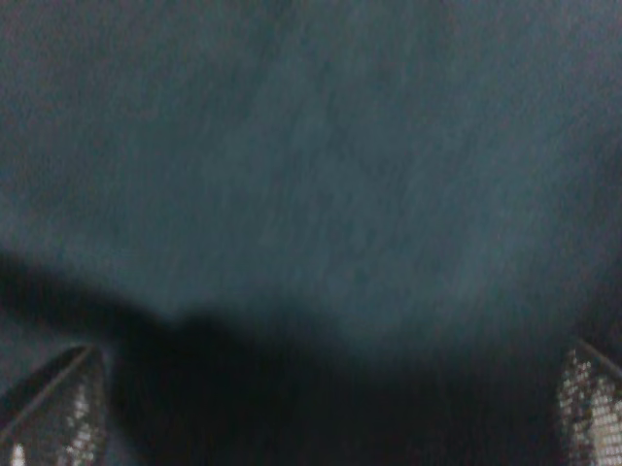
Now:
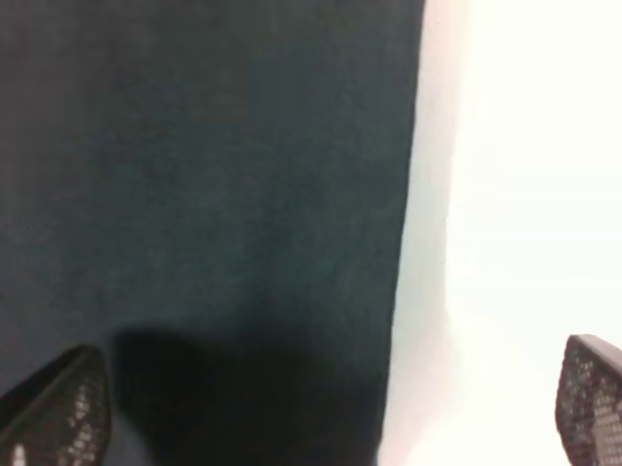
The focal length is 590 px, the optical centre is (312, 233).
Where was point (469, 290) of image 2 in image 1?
out of view
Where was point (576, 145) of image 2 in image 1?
out of view
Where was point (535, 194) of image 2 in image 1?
out of view
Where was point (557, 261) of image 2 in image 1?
out of view
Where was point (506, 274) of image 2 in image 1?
out of view
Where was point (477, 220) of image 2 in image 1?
out of view
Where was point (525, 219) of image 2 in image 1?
out of view
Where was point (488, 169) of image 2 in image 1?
out of view
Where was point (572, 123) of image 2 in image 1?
out of view
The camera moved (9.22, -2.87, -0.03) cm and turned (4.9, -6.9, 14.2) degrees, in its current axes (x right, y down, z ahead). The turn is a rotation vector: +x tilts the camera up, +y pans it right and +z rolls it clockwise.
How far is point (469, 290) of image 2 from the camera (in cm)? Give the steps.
In image 1: out of view, so can't triangulate
Depth by eye ≈ 14.9 cm
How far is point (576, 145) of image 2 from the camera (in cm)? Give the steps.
In image 1: out of view, so can't triangulate
Depth by eye ≈ 13.9 cm
